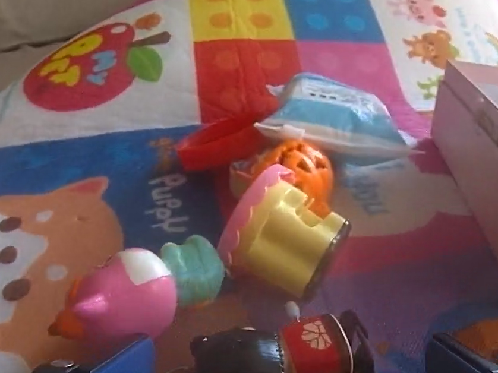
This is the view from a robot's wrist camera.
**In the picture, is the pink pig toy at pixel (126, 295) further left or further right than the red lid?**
left

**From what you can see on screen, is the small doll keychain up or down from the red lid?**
down

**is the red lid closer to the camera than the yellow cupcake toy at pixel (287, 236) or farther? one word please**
farther

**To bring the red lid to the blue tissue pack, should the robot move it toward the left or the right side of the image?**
right

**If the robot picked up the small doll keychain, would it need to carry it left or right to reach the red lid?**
left

